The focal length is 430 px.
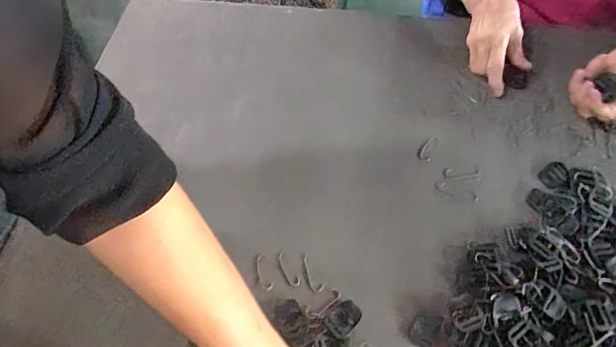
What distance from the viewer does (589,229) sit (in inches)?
19.84

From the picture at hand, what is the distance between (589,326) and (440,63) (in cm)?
37.3

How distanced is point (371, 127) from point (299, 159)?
109mm

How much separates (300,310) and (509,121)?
37.3 centimetres

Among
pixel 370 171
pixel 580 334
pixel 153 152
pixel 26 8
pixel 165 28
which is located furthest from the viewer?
pixel 165 28

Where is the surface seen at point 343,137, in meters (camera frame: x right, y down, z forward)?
(0.048, -0.049, 0.593)

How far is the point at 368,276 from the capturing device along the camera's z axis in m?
0.484

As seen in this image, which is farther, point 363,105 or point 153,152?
point 363,105

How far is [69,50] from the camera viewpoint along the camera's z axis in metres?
0.213

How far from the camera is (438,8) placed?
940 millimetres

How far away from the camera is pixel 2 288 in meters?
0.478

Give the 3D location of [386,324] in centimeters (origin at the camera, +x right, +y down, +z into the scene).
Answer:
(8.0, 15.5, 45.2)

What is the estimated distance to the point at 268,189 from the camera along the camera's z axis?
551 millimetres

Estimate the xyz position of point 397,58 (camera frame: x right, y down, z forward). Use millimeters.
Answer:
(129, -167, 631)

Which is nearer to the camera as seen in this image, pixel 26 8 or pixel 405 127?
pixel 26 8

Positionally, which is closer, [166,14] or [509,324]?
[509,324]

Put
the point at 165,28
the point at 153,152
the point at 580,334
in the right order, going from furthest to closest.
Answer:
the point at 165,28, the point at 580,334, the point at 153,152

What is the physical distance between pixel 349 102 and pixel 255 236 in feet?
0.772

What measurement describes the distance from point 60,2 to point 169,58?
17.34 inches

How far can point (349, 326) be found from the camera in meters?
0.449

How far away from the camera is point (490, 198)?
0.528 m

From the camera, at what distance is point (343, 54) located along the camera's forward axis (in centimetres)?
62.9

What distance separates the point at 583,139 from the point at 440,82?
19.3 cm
